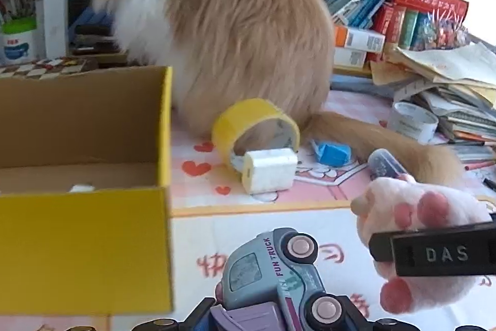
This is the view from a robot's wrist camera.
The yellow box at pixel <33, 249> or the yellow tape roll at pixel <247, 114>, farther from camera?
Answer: the yellow tape roll
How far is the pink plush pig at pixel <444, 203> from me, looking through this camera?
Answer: around 20.1 centimetres
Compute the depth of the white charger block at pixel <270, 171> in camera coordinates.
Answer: around 38.8 centimetres
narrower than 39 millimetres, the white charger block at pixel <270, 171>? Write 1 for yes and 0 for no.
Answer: 0
